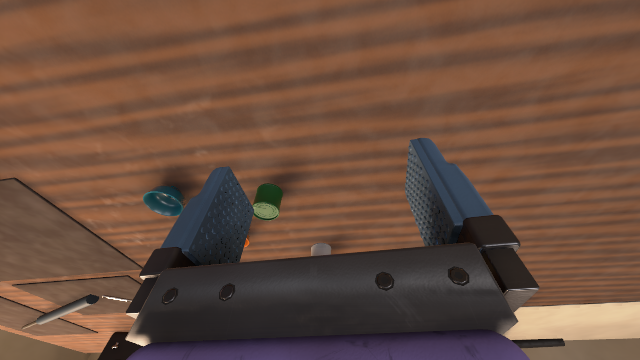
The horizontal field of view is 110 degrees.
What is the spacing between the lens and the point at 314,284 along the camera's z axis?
0.200ft

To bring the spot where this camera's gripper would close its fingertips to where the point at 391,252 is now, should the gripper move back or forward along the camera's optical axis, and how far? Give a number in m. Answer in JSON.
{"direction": "back", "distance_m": 0.068}

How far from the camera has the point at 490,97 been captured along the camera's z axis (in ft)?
1.06

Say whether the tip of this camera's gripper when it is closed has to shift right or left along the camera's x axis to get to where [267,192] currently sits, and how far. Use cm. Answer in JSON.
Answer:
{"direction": "left", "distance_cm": 9.8}

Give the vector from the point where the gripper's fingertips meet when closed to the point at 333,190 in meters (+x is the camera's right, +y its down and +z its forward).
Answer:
(0.026, 0.021, 0.318)

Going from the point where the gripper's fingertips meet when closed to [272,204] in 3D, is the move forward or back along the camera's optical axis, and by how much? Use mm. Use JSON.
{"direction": "forward", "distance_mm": 274}

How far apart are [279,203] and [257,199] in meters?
0.04

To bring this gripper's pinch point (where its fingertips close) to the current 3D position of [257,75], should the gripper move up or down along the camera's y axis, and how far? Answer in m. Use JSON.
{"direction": "up", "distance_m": 0.140}

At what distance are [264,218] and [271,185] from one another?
2.54 inches

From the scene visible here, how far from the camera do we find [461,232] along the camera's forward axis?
7.6 centimetres

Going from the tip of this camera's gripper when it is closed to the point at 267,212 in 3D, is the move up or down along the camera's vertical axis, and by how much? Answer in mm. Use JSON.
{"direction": "down", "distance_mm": 61}

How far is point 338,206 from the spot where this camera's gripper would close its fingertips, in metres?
0.36

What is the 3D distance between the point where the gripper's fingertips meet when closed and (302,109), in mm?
234

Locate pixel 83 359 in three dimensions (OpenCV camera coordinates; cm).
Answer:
(-217.9, 165.4, 210.3)

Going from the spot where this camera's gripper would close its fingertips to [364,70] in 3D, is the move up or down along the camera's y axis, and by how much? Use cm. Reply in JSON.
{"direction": "up", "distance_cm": 14.4}

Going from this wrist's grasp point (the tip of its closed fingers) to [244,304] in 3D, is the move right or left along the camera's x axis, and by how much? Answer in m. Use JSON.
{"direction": "left", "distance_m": 0.021}

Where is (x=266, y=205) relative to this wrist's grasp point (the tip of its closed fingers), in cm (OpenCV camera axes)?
(-9.7, 4.6, 28.1)

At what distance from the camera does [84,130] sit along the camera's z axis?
0.37 meters

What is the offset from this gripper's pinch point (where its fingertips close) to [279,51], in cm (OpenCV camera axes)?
(-5.2, -16.2, 15.6)

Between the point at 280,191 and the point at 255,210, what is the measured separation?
5.9 centimetres
